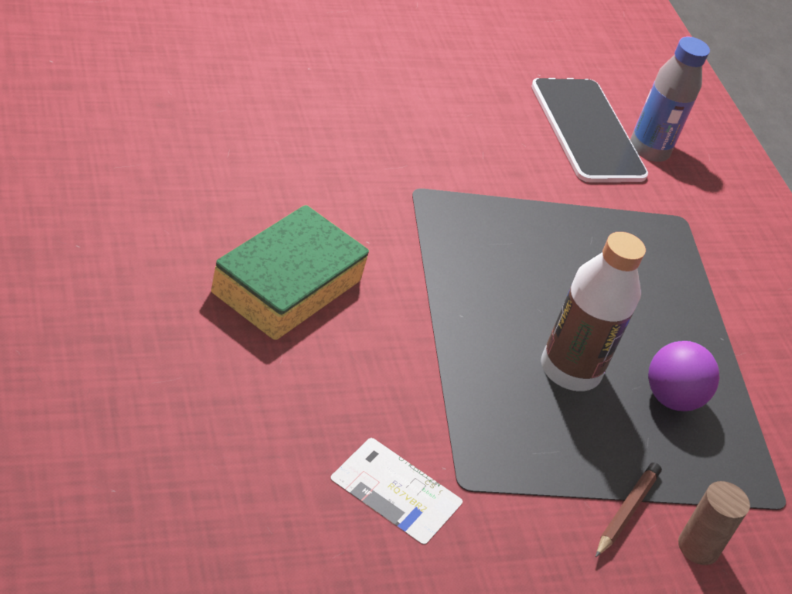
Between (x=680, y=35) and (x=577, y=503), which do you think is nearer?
(x=577, y=503)

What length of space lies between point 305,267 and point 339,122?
0.248 metres

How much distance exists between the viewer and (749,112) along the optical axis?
283.1cm

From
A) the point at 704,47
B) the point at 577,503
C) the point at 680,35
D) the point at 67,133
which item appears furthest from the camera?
the point at 680,35

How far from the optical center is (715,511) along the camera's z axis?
1029mm

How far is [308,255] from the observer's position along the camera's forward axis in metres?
1.158

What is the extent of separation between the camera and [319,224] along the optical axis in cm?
118.8

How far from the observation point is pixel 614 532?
41.52 inches

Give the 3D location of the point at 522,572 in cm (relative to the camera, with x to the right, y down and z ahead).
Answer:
(9.0, 19.7, 102.5)

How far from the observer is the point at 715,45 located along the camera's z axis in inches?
117.49

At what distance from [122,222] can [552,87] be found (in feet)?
1.616

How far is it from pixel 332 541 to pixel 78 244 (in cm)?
33.8

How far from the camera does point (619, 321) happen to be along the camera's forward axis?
111.1 cm

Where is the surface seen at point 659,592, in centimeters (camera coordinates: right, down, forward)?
(19.1, 21.5, 103.9)

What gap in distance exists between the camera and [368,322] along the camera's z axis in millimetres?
1170

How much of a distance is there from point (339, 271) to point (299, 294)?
1.83 inches

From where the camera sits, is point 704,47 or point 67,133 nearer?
point 67,133
